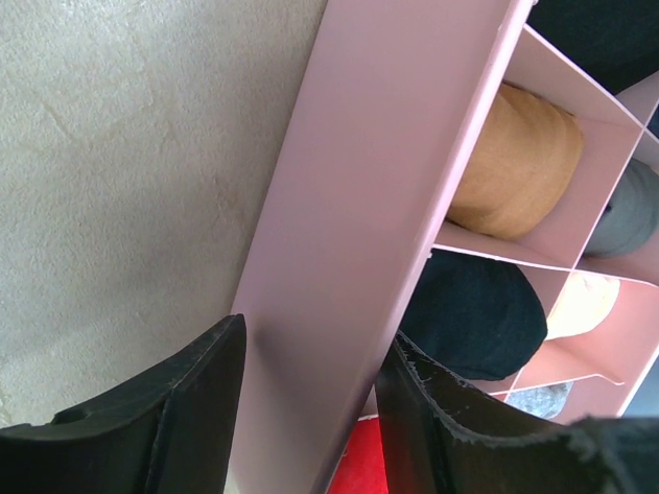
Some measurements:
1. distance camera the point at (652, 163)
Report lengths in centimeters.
22.8 centimeters or so.
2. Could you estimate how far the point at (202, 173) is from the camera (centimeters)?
The point at (202, 173) sits about 15.0 centimeters away.
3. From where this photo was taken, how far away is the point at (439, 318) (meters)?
Around 0.156 meters.
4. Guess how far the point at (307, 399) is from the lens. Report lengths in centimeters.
Roughly 12.4 centimeters from the viewpoint.
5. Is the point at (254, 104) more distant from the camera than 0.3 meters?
nope
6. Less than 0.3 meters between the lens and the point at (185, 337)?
yep
